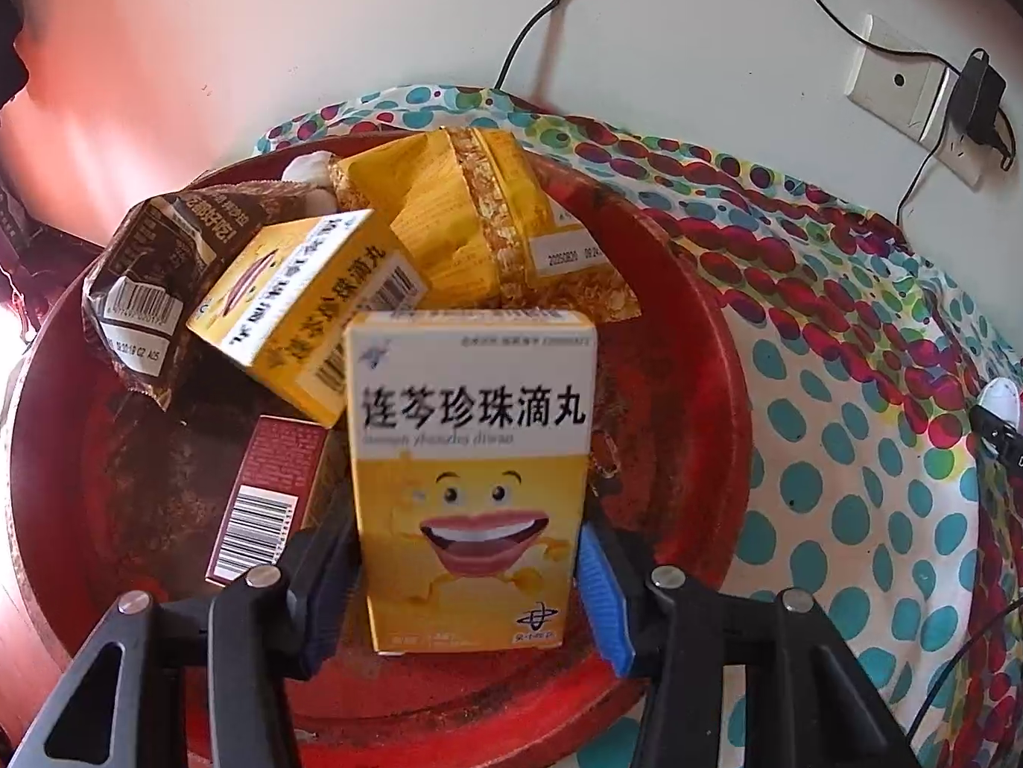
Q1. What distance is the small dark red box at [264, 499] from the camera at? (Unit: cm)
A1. 13.1

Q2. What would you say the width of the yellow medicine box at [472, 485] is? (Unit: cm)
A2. 4.9

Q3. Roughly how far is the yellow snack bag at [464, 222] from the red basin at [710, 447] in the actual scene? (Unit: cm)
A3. 12.3

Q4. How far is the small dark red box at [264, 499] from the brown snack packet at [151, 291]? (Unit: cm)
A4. 9.4

